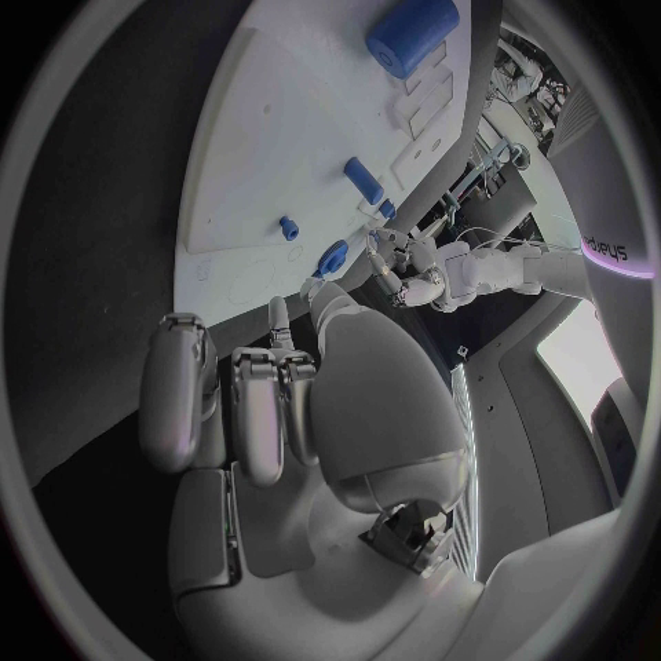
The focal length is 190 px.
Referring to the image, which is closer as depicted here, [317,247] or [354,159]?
[354,159]

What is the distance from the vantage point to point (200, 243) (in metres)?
0.093

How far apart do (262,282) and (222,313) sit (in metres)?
0.055

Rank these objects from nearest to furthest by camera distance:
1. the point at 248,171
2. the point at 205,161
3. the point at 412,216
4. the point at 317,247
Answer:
the point at 205,161 → the point at 248,171 → the point at 317,247 → the point at 412,216

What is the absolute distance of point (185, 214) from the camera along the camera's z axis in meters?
0.081

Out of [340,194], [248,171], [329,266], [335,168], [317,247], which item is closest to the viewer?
[248,171]

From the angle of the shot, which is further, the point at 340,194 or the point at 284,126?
the point at 340,194

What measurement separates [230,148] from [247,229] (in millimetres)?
53

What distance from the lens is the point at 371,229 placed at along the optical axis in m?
0.330

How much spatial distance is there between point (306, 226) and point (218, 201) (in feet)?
0.333

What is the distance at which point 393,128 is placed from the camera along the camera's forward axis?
142mm

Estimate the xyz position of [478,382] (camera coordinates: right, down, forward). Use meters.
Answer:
(2.609, 0.718, 2.480)

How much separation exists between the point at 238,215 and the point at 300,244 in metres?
0.110

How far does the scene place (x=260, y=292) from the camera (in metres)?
0.225

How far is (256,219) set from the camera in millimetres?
116

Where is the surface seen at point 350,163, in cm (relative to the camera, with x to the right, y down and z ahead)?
(2.1, -11.2, 13.2)

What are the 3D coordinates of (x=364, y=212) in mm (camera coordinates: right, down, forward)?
(57, -137, 249)

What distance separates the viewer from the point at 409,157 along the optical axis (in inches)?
7.65

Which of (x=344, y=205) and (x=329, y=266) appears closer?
(x=344, y=205)

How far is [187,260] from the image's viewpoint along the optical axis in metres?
0.109

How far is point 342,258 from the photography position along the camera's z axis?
0.304 meters

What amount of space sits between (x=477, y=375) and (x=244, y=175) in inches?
146.71
